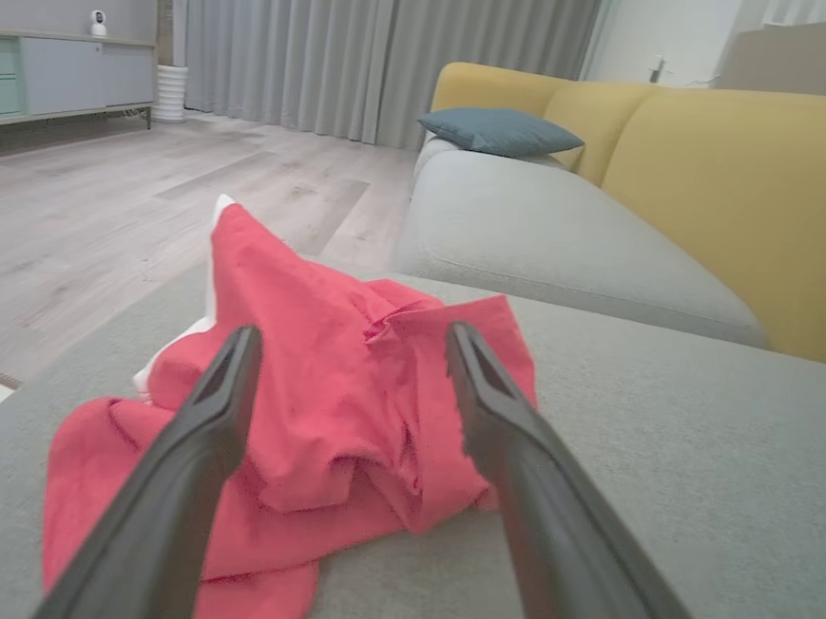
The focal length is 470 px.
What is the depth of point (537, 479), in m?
0.065
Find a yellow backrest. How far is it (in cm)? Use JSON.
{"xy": [796, 185], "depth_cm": 72.5}
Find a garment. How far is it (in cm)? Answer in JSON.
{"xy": [348, 370], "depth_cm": 23.7}
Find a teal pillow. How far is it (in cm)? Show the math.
Position in the image: (491, 131)
Endpoints: (420, 118), (582, 145)
Apparent span = √((582 - 420)² + (145 - 118)²) = 164 px
Real span ≈ 63.6 cm
Distance = focal length · real span / apparent span = 470 · 63.6 / 164 = 182.3 cm
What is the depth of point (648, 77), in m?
2.113
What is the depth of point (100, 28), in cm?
264.6
